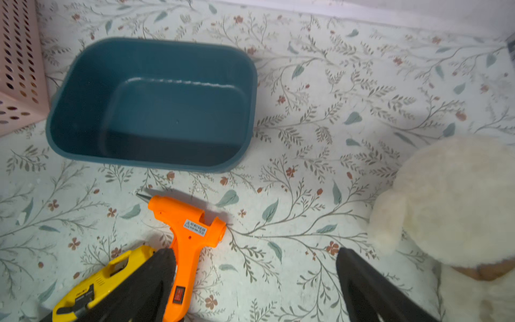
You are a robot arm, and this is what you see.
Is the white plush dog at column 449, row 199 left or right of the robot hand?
Right
